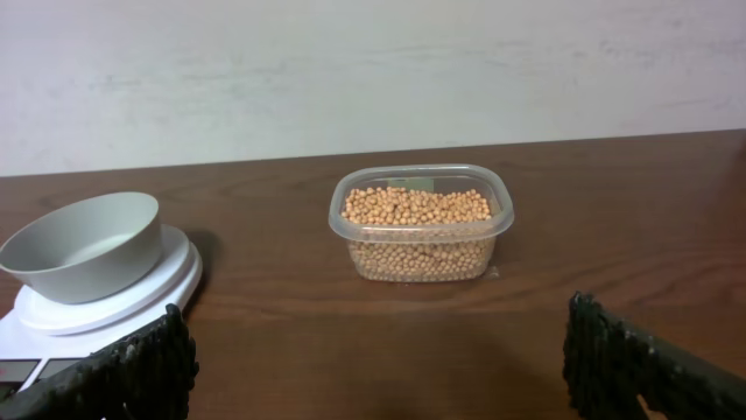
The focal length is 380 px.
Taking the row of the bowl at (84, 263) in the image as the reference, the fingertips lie below it.
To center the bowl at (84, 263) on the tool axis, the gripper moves 8 inches left and 3 inches down.
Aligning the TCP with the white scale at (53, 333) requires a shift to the left.
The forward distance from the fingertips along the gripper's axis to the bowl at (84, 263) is 6 inches.
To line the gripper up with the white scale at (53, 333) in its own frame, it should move 10 inches left and 6 inches down.
